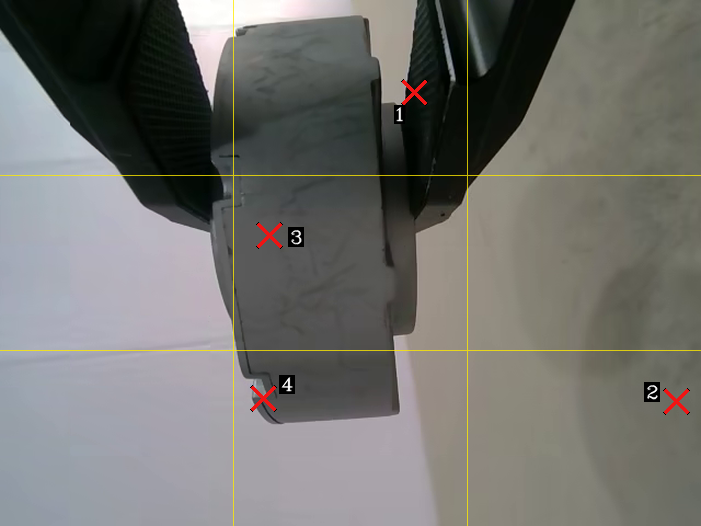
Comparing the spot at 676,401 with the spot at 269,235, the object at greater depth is the spot at 676,401.
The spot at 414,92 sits 3.3 in from the camera.
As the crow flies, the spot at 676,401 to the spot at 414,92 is 5.3 in.
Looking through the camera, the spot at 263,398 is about 3.7 in away.
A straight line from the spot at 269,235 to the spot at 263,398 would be 1.5 in long.
